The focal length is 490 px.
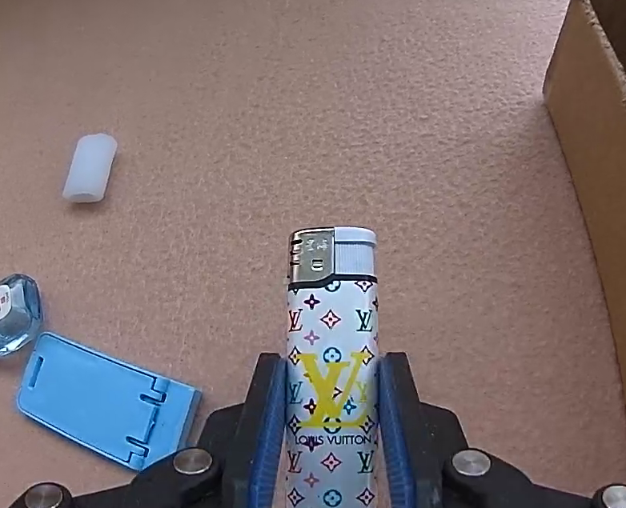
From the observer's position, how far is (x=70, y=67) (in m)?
0.25

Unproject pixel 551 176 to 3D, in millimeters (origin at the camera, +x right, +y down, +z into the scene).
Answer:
(98, -32, 186)

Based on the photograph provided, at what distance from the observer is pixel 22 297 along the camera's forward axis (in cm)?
17.6

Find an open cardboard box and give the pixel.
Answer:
(609, 134)

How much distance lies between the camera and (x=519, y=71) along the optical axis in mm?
210

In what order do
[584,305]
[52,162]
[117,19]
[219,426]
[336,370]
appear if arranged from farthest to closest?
[117,19] → [52,162] → [584,305] → [336,370] → [219,426]

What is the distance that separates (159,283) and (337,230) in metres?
0.09

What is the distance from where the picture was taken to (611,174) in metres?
0.14

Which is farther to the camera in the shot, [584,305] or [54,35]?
[54,35]

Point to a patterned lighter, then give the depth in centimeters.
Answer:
[331, 390], 11.2 centimeters

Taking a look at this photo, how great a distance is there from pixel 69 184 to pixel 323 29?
5.76 inches

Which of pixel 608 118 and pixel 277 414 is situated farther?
pixel 608 118

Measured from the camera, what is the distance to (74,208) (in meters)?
0.21

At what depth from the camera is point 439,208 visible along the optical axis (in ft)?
0.61

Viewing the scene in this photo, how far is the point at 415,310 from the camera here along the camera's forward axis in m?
0.17

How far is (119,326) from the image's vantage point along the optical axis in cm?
18.2

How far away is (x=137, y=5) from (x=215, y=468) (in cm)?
28.5

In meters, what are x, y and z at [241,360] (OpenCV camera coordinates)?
(-0.025, 0.038, 0.171)

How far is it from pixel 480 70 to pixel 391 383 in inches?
6.68
